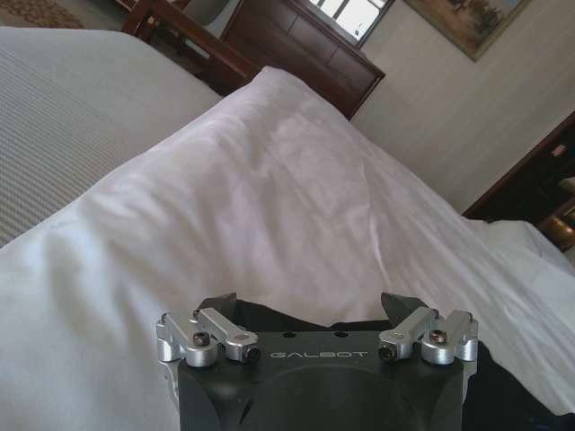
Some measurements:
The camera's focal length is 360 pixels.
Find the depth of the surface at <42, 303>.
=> Along the camera's viewing axis, the surface at <42, 303> is 0.184 m out.
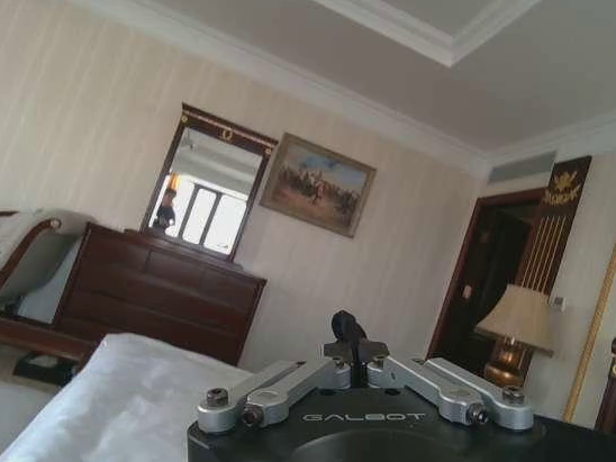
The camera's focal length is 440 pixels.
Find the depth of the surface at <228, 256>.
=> Along the camera's viewing axis, the surface at <228, 256> is 3.337 m out.
